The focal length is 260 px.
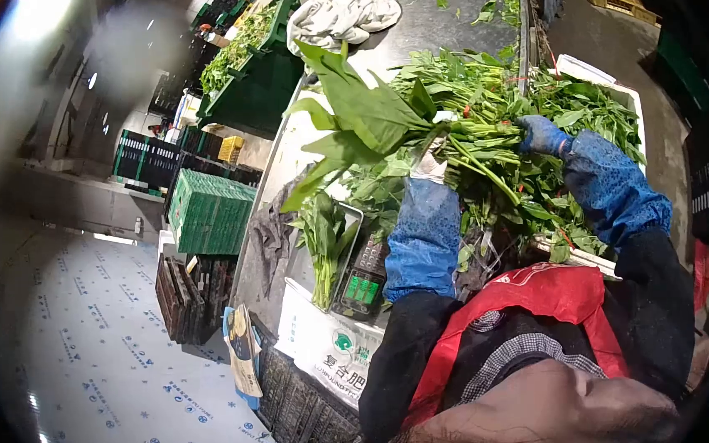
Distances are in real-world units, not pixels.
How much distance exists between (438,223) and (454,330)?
0.20 metres

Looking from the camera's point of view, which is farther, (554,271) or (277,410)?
(277,410)

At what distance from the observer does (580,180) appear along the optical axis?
278 mm

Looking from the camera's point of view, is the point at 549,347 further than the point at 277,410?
No

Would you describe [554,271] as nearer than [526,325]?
No

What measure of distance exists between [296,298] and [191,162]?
5.005ft

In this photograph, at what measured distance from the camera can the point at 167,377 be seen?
112.5 cm

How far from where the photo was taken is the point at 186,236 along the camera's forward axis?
50.99 inches

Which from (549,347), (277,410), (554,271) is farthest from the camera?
(277,410)

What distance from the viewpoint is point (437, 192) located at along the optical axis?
0.41m

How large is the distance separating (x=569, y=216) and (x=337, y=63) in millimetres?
726

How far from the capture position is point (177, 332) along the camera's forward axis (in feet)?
4.59

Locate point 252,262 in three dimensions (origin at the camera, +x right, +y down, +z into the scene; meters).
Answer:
(-0.551, 0.227, 1.295)

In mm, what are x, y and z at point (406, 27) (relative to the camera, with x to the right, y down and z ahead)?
(245, -880, 896)

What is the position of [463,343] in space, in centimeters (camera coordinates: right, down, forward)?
(12.5, 13.9, 24.8)

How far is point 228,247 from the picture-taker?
157.6cm

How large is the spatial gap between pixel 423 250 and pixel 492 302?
7.46 inches

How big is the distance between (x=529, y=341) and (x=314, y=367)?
90.4 centimetres

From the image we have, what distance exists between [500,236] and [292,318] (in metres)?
0.87

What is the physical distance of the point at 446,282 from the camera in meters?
0.41

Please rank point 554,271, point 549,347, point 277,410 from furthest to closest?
point 277,410
point 554,271
point 549,347

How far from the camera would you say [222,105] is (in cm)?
153.5

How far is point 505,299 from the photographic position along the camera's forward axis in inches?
9.04
